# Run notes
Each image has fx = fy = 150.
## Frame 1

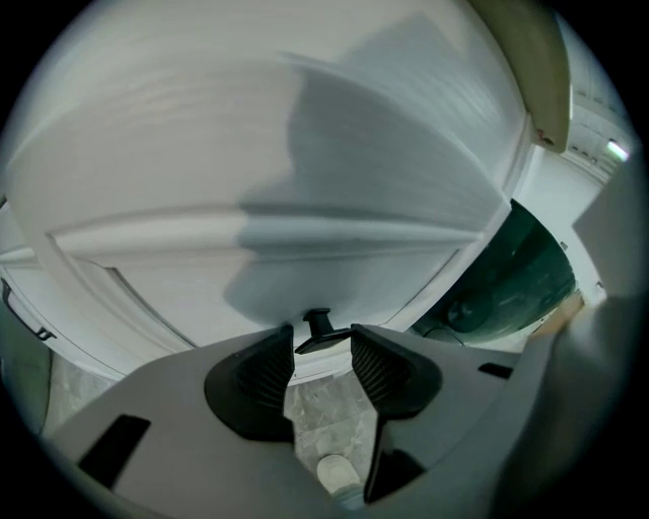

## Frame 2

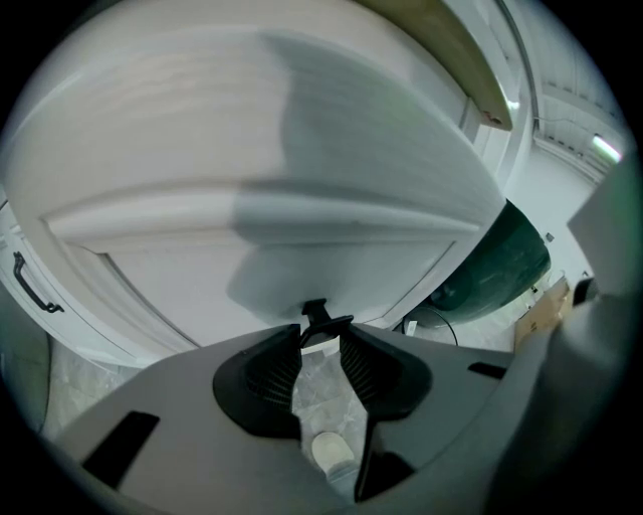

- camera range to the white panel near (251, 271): 7.4 cm
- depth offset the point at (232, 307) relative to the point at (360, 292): -2.4 cm
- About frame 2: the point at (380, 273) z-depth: 10.7 cm
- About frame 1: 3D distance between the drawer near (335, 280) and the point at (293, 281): 2.5 cm
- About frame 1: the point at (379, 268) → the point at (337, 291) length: 3.1 cm
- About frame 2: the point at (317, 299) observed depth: 10.5 cm
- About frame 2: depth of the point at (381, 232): 7.8 cm
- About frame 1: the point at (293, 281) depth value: 8.0 cm
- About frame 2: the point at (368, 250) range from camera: 9.0 cm
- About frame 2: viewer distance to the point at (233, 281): 7.5 cm
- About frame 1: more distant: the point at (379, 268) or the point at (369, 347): the point at (379, 268)
